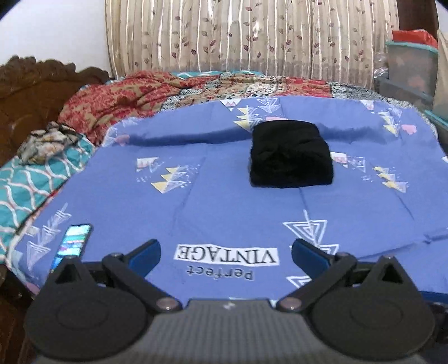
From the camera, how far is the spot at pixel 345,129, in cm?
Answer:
61.8
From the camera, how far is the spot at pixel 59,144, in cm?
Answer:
54.7
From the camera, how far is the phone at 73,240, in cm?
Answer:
34.7
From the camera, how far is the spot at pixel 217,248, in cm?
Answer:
33.2
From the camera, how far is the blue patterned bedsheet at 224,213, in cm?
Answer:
40.7
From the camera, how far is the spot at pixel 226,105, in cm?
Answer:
72.4
